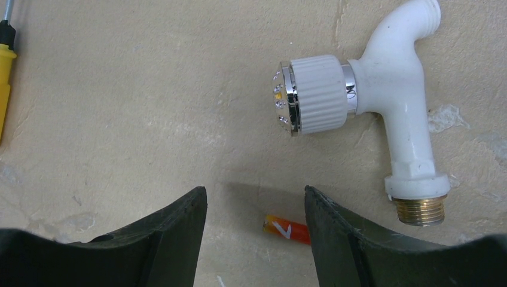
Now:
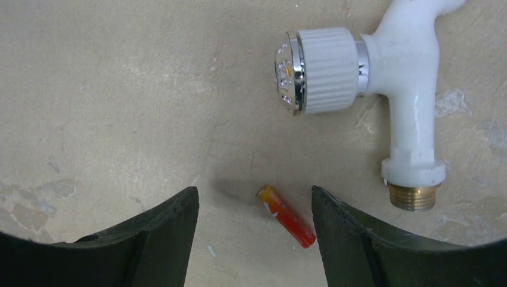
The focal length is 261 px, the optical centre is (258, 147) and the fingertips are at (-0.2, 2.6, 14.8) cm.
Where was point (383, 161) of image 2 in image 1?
[386, 177]
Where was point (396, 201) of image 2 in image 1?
[403, 217]
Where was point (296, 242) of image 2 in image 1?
[307, 269]
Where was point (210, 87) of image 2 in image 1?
[218, 118]
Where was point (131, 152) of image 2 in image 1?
[146, 182]
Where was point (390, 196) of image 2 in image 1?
[398, 213]
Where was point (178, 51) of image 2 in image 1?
[189, 89]
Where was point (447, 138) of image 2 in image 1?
[449, 152]
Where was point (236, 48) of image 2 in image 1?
[240, 82]
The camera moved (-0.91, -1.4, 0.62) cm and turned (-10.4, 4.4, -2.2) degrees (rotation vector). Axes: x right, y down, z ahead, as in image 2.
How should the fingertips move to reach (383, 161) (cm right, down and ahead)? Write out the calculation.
Same point in image 1: (386, 177)
Lens distortion: small
Without the rotation = (386, 177) rotated by (10.4, -4.4, 2.2) degrees = (361, 134)
Shift in y = 134 - 161 = -27 px
Pixels from centre = 134 - 147 = -13 px
Depth = (focal length * move down - pixels from centre * move ahead) / shift = (261 * (-1.4) - (-13) * 0.62) / (-27) = (-365.4 - (-8.06)) / (-27) = -357.34 / (-27) = 13.2 cm
Right of the camera = (x - centre x) * depth / focal length = (383 - 258) * 13.2 / 261 = 6.3 cm
Down from the camera = (y - centre y) * depth / focal length = (161 - 147) * 13.2 / 261 = 0.7 cm
From the fingertips = (right, down, depth) - fingertips = (6.3, 0.7, 13.2) - (-0.2, 2.6, 14.8) = (6.5, -1.9, -1.6) cm
Between the fingers? no
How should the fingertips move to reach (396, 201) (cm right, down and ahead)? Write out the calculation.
Same point in image 1: (403, 217)
Lens distortion: small
Without the rotation = (403, 217) rotated by (10.4, -4.4, 2.2) degrees = (372, 171)
Shift in y = 171 - 201 = -30 px
Pixels from centre = 171 - 147 = 24 px
Depth = (focal length * move down - pixels from centre * move ahead) / shift = (261 * (-1.4) - 24 * 0.62) / (-30) = (-365.4 - 14.88) / (-30) = -380.28 / (-30) = 12.7 cm
Right of the camera = (x - centre x) * depth / focal length = (396 - 258) * 12.7 / 261 = 6.7 cm
Down from the camera = (y - centre y) * depth / focal length = (201 - 147) * 12.7 / 261 = 2.6 cm
From the fingertips = (right, down, depth) - fingertips = (6.7, 2.6, 12.7) - (-0.2, 2.6, 14.8) = (6.9, 0.0, -2.1) cm
Between the fingers? no
